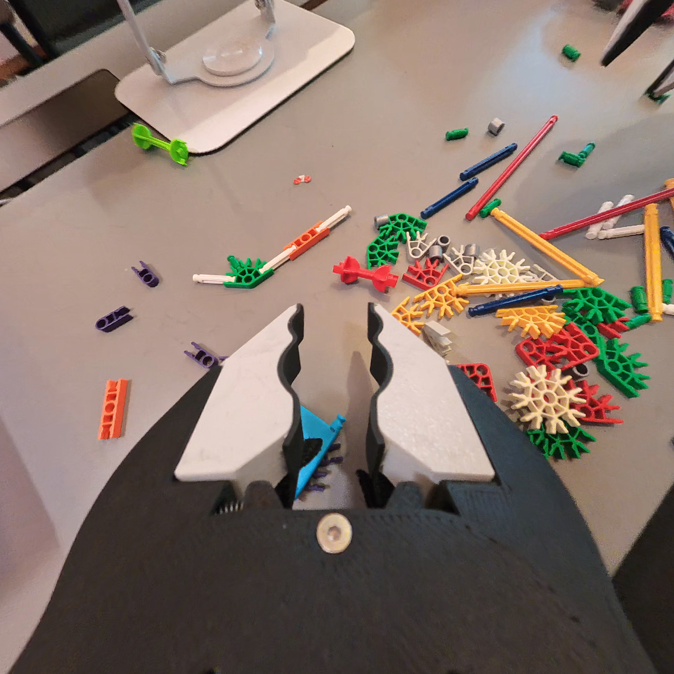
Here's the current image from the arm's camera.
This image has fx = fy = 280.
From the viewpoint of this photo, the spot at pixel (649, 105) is 241 mm away.
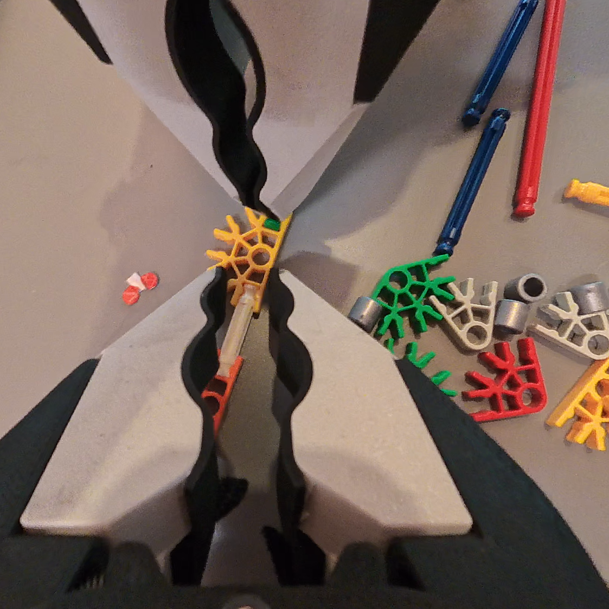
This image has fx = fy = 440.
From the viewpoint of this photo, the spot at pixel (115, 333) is 149 mm away.
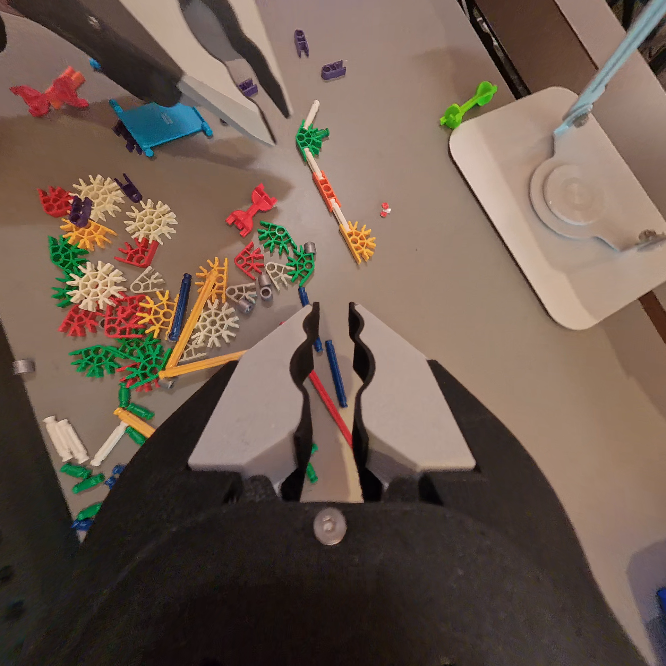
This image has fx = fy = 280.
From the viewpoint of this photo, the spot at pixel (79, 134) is 235 mm away.
